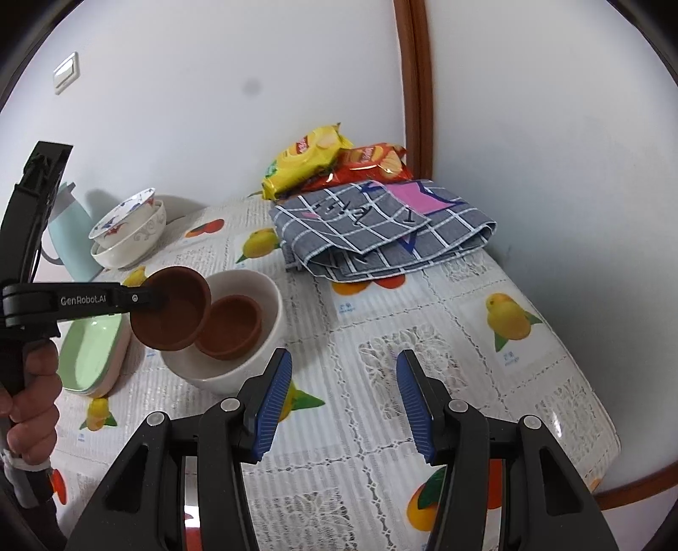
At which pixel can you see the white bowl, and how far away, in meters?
[250, 369], 0.174 meters

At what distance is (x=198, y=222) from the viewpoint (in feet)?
1.545

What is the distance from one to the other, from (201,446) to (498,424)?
0.092 metres

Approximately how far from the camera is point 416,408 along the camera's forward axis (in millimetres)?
84

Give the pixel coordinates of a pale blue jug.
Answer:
(68, 242)

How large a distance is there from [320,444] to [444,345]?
0.137 metres

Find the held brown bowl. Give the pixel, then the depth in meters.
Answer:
(170, 314), 0.174 meters

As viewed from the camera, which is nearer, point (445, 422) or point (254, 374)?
point (445, 422)

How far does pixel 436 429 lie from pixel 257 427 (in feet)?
0.181

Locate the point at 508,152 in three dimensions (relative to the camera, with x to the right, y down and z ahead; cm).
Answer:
(27.0, -22.6, 32.6)

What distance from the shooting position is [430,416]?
0.237 ft

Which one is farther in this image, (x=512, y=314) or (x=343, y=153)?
(x=343, y=153)

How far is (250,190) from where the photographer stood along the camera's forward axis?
0.549 m

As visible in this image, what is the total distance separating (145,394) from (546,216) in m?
0.574

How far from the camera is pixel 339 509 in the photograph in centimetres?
13.7

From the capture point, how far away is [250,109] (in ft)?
1.412

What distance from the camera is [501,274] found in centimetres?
28.0

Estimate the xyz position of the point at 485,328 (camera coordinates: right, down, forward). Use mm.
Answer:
(137, 38, 226)

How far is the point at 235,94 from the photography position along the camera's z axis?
1.302 feet

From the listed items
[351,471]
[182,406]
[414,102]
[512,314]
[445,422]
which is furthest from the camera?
[414,102]
